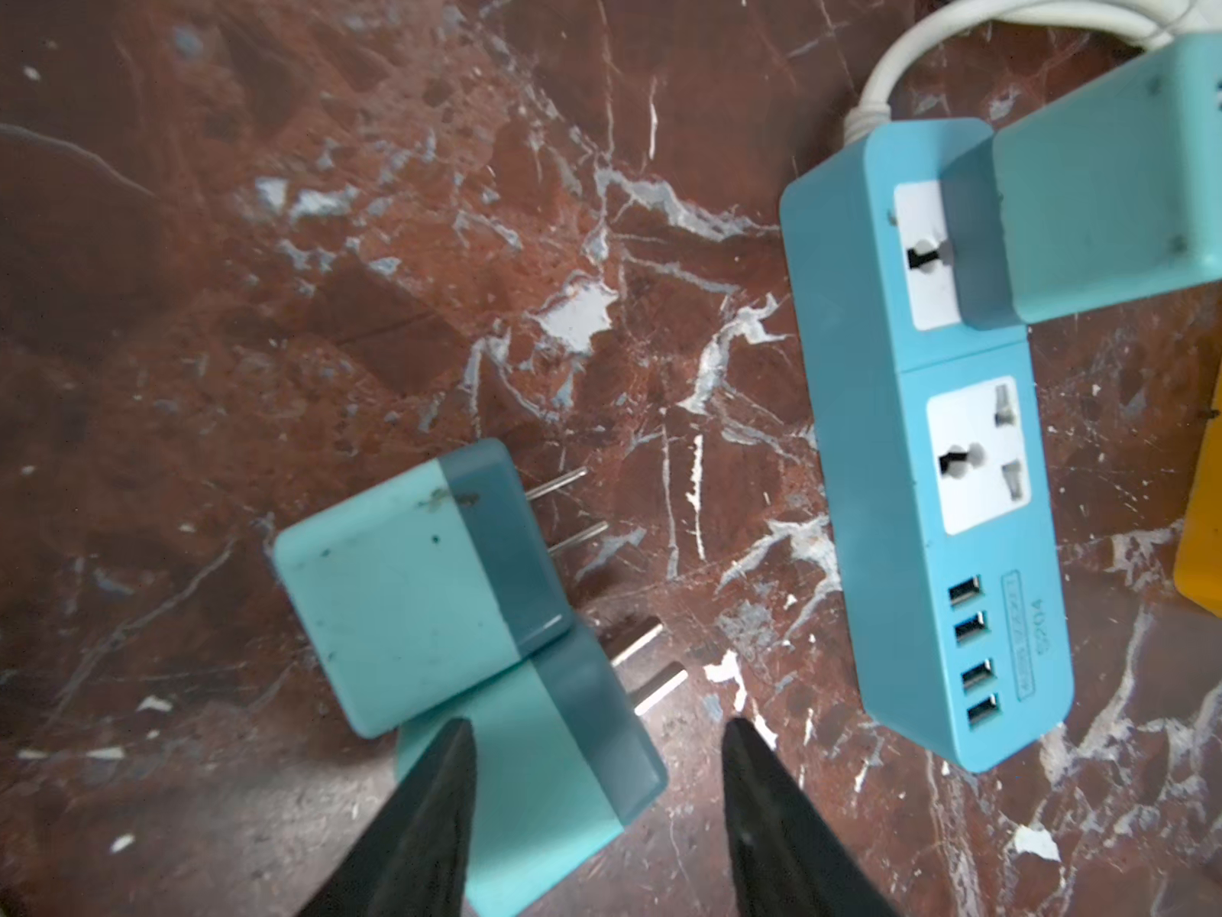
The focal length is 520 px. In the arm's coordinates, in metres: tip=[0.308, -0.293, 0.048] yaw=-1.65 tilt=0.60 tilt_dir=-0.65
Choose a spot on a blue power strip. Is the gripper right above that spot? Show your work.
Blue power strip: at (923, 399)
Going straight down, the gripper lands at: (580, 720)
Gap right in the picture ≈ 0.089 m
Gap up in the picture ≈ 0.064 m
Picture right, in the arm's axes = (cos(yaw), sin(yaw)) = (cos(-1.65), sin(-1.65)) = (-0.079, -0.997)
Picture up, in the arm's axes = (-sin(yaw), cos(yaw)) = (0.997, -0.079)
Move = gap right · picture right + gap up · picture up = 0.089 · (-0.079, -0.997) + 0.064 · (0.997, -0.079) = (0.057, -0.094) m
Target = tip + move = (0.308, -0.293) + (0.057, -0.094) = (0.365, -0.387) m
Length of the move = √(0.057² + (-0.094)²) = 0.110 m
Lined up (within 0.02 m)? 0.110 ≥ 0.02, so no
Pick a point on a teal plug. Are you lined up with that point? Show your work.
Teal plug: at (419, 578)
Going straight down, the gripper lands at: (580, 720)
Gap right in the picture ≈ -0.030 m
Gap up in the picture ≈ 0.030 m
Picture right, in the arm's axes = (cos(yaw), sin(yaw)) = (cos(-1.65), sin(-1.65)) = (-0.079, -0.997)
Picture up, in the arm's axes = (-sin(yaw), cos(yaw)) = (0.997, -0.079)
Move = gap right · picture right + gap up · picture up = -0.030 · (-0.079, -0.997) + 0.030 · (0.997, -0.079) = (0.032, 0.028) m
Target = tip + move = (0.308, -0.293) + (0.032, 0.028) = (0.340, -0.265) m
Length of the move = √(0.032² + 0.028²) = 0.043 m
Lined up (within 0.02 m)? 0.043 ≥ 0.02, so no
